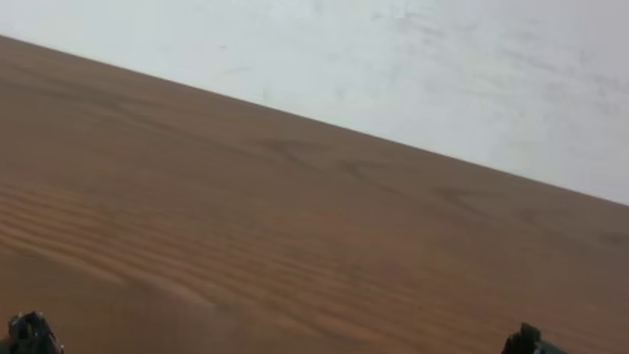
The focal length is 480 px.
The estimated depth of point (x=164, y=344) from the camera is 11.0 inches.
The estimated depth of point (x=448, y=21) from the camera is 22.0 inches.
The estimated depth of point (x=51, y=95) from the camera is 19.4 inches.
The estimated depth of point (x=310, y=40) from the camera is 22.6 inches.
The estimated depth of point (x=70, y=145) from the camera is 16.8 inches.
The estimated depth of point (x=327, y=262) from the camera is 15.2 inches.
